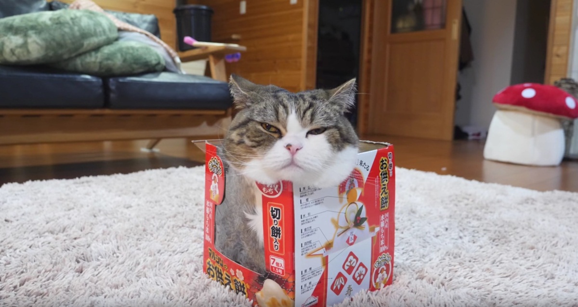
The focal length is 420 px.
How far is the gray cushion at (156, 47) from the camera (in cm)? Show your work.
Edges: (118, 30), (181, 70)
Physical size ≈ 41.9 cm
Size in pixels = √((181 - 118)² + (70 - 30)²) = 75 px
Distance from the camera = focal length × physical size / size in pixels = 420 × 41.9 / 75 = 234.6 cm
